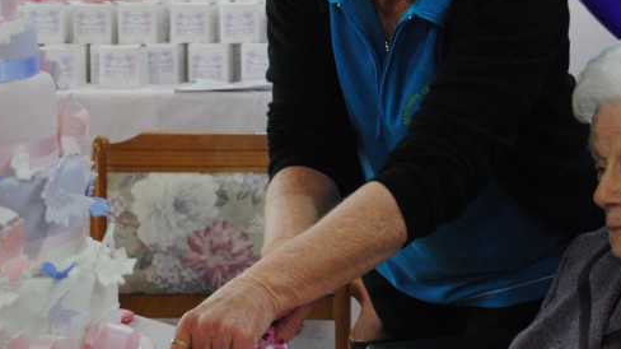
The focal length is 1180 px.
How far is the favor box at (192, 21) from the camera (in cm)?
384.0
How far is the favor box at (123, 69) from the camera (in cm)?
379.9
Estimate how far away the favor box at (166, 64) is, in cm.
383.2
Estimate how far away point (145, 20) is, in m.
3.859
